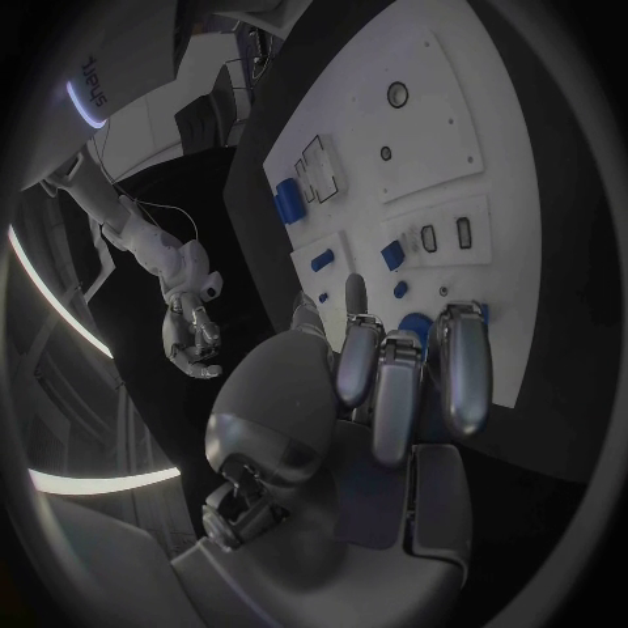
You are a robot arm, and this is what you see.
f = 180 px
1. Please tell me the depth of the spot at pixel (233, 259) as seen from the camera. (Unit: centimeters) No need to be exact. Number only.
108
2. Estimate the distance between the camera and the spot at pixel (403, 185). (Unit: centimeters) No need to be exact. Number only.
15
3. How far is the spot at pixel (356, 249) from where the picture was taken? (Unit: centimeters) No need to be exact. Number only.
25
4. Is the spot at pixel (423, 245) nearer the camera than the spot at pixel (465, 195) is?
No
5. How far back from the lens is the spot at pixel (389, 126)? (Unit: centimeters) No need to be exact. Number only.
13
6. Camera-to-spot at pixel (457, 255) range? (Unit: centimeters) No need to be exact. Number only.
14
